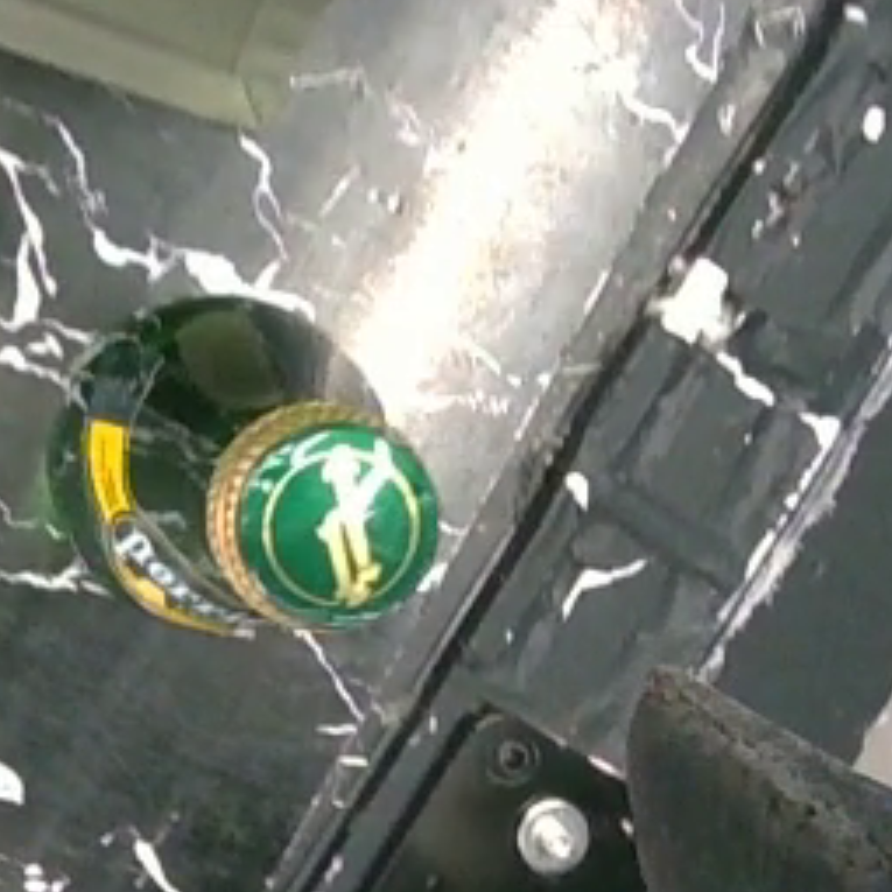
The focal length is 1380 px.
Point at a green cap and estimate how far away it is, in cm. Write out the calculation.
Pixel: (323, 501)
Edge pixels: (215, 514), (435, 514)
Apparent size = 435 - 215 = 220 px
Real size ≈ 2.6 cm
Depth = focal length × real size / apparent size = 1380 × 2.6 / 220 = 16.3 cm
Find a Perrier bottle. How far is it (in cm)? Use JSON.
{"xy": [229, 477], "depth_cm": 16.8}
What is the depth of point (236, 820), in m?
0.36
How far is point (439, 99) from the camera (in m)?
0.35
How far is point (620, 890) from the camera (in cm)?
38.0
